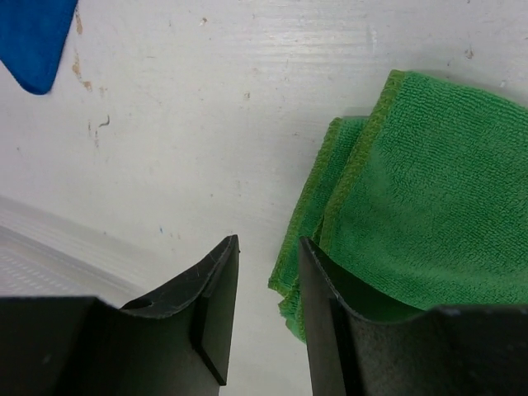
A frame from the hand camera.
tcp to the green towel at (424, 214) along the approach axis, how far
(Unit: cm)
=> 0.7 centimeters
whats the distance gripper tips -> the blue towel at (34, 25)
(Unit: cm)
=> 23.4 centimeters
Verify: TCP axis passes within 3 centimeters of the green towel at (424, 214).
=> no
